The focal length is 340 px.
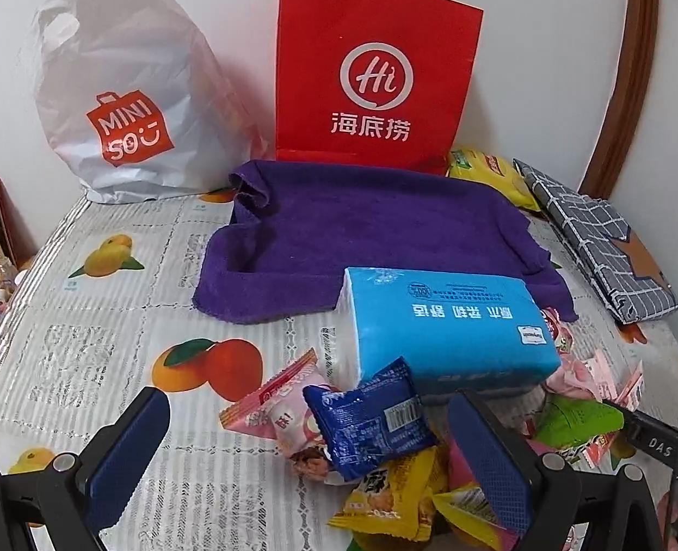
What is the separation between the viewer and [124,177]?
332mm

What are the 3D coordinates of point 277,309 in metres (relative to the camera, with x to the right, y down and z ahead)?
(-0.047, 0.026, 0.252)

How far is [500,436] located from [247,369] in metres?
0.187

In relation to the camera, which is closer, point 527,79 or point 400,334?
point 400,334

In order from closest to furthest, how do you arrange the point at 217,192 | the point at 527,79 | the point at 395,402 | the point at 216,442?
the point at 395,402 → the point at 216,442 → the point at 217,192 → the point at 527,79

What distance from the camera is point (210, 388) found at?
210 millimetres

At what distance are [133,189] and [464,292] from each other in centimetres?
38.6

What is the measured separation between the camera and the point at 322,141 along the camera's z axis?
15.34 inches

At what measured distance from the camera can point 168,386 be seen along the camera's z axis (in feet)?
0.671

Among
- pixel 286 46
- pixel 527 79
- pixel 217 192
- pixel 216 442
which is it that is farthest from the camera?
pixel 527 79

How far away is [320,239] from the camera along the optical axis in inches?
13.48

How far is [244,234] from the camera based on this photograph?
0.292 meters

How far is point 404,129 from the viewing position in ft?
1.252

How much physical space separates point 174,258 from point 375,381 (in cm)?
23.4

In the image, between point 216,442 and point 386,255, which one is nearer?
point 216,442

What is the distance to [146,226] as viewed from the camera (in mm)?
329

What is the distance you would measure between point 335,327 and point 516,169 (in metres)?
0.505

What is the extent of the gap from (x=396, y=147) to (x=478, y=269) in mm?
180

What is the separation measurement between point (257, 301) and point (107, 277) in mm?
165

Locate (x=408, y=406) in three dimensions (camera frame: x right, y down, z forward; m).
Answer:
(0.037, 0.067, 0.162)

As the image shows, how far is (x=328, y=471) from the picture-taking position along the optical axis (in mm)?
157

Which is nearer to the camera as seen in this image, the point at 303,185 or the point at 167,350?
the point at 167,350

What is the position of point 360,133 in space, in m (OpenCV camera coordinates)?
(0.029, -0.174, 0.384)
